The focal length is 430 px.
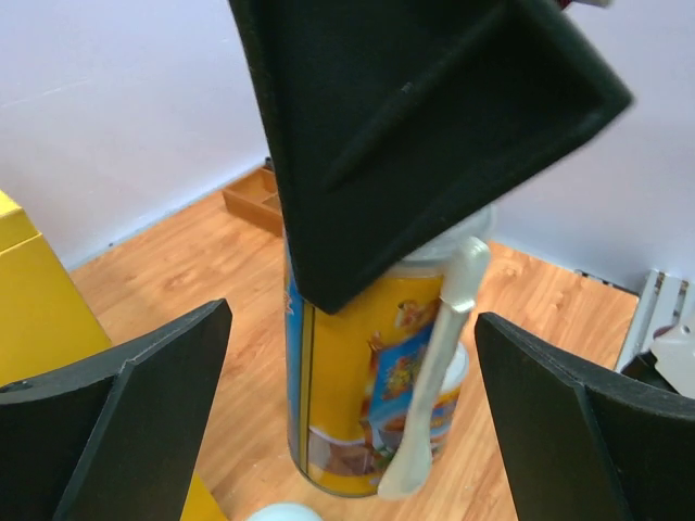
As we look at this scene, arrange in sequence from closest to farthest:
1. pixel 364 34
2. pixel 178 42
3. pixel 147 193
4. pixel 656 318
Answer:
pixel 364 34, pixel 656 318, pixel 178 42, pixel 147 193

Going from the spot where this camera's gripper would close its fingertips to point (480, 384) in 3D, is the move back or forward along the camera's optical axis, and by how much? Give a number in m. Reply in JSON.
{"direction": "forward", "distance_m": 0.337}

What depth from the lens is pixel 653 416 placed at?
0.06 metres

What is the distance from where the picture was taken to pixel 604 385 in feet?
0.27

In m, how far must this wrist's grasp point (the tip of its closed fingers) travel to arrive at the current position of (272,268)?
0.51

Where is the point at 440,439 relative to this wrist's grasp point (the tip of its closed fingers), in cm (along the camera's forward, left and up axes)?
(24.0, -8.0, -14.3)

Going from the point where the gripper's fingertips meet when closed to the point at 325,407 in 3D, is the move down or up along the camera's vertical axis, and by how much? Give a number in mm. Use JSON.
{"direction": "down", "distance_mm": 27}

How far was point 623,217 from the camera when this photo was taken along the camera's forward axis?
0.61 metres

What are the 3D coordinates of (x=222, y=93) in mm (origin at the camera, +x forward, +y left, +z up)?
(781, 245, 316)

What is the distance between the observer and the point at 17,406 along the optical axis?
0.189ft

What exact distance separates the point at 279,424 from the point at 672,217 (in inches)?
22.81

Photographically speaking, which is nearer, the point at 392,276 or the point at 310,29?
the point at 310,29

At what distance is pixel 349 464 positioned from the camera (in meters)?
0.15

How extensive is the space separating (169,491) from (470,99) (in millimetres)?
113

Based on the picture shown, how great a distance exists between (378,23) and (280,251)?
620 millimetres

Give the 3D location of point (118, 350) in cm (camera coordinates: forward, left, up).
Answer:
(9.8, 5.5, -2.0)

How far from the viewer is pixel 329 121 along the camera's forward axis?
0.08m

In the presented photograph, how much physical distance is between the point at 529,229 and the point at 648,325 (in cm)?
23.4

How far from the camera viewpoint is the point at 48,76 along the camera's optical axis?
1.840 feet

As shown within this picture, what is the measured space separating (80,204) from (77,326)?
573 millimetres

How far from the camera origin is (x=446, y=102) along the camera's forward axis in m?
0.07

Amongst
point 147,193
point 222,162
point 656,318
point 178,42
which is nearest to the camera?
point 656,318

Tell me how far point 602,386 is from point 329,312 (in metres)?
0.06

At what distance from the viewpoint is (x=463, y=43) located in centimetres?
6.5

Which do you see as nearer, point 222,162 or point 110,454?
point 110,454

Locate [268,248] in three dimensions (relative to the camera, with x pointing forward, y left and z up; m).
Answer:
(0.681, 0.137, 0.026)
